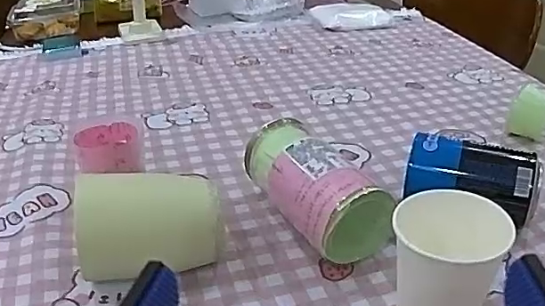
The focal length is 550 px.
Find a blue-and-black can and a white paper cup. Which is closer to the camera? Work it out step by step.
Blue-and-black can: pixel (440, 161), depth ≈ 44.6 cm
White paper cup: pixel (455, 237), depth ≈ 34.9 cm
Depths: 34.9 < 44.6
Closer to the camera: white paper cup
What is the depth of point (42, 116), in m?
0.606
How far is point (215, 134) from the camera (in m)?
0.593
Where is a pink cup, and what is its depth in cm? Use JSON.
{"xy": [109, 145], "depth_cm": 42.3}
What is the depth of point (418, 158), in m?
0.450
